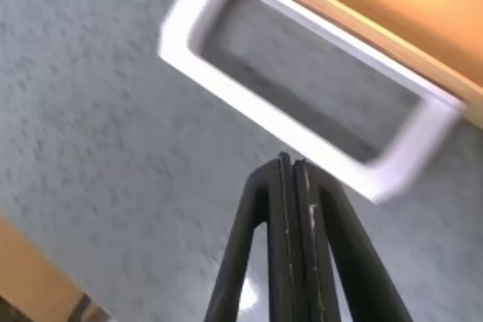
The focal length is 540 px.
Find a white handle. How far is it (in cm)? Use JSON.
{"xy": [378, 179], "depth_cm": 24.1}
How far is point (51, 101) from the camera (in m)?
0.336
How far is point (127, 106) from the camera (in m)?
0.320
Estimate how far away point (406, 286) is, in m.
0.271
